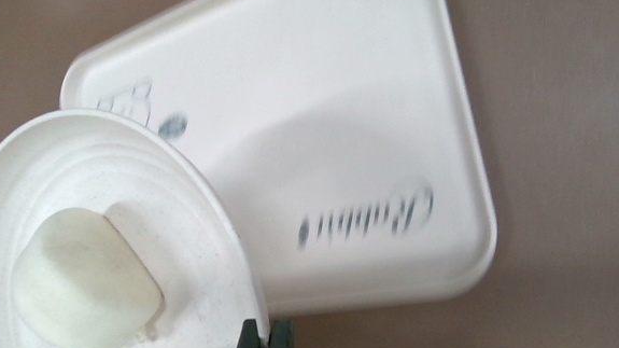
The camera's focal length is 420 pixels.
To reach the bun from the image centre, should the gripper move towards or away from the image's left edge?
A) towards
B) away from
A
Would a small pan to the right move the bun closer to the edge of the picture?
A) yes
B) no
A
